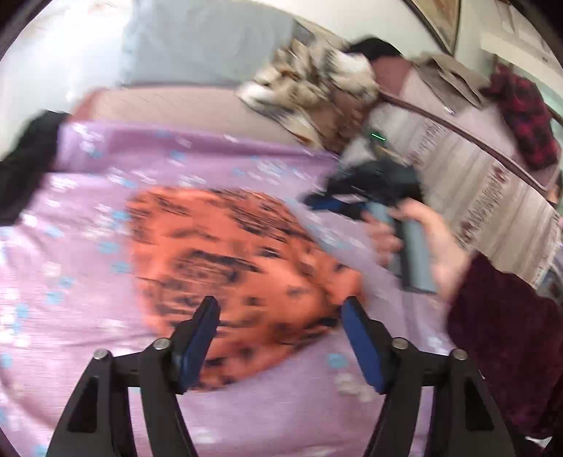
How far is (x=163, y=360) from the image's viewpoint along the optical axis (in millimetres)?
60

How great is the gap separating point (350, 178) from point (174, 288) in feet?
0.772

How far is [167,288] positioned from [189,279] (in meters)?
0.022

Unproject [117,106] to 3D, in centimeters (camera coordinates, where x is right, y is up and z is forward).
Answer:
(-39.9, 30.9, 37.5)

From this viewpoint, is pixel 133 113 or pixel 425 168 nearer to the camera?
pixel 133 113

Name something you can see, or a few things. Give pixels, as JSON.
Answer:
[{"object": "grey pillow", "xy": [207, 39]}, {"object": "purple flowered bedsheet", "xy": [62, 282]}, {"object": "black garment", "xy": [22, 174]}, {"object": "dark red sleeve", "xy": [505, 337]}]

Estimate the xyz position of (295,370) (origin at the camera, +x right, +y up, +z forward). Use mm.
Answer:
(14, -141, 191)

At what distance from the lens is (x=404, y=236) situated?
21.0cm

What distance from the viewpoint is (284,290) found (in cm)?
21.0

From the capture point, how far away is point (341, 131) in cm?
68.1

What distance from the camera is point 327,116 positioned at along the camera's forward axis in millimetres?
658

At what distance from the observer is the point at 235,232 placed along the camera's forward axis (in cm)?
25.2

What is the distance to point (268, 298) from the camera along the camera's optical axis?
7.67 inches

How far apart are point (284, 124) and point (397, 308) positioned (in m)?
0.566

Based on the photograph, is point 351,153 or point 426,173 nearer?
point 426,173

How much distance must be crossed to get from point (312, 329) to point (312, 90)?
703mm

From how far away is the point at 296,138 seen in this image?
649mm

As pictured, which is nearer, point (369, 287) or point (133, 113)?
point (369, 287)
